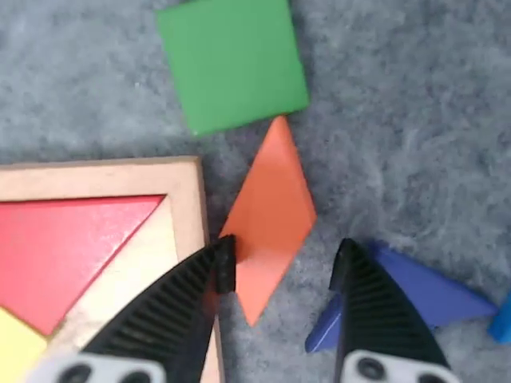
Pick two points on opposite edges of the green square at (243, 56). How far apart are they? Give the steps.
Real size: about 3.4 cm
Opposite edges: (173, 73), (296, 44)
Apparent size = sqrt((296 - 173)^2 + (73 - 44)^2) = 126 px
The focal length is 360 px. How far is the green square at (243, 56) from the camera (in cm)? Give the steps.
Depth = focal length * real size / apparent size = 360 * 3.4 / 126 = 9.7 cm
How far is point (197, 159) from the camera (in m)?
0.112
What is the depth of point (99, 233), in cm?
11.6
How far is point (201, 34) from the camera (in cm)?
9.7
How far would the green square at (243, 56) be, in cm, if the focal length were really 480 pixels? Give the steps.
Depth = focal length * real size / apparent size = 480 * 3.4 / 126 = 13.0 cm
